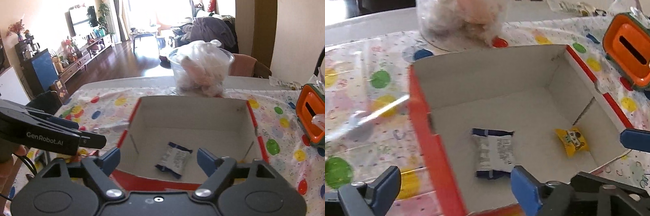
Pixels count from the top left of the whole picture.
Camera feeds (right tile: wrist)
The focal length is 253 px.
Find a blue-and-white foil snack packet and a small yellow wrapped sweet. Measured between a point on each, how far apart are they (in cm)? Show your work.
Blue-and-white foil snack packet: at (494, 152), depth ≈ 35.8 cm
Small yellow wrapped sweet: at (572, 142), depth ≈ 37.8 cm
Gap across the image ≈ 13.4 cm
Depth gap = 37.8 - 35.8 = 2.0 cm
Total distance = √(gap across the image² + depth gap²) = √(13.4² + 2.0²) = 13.5 cm
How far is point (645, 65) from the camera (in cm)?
48.0
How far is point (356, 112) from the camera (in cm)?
39.1
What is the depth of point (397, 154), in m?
0.358
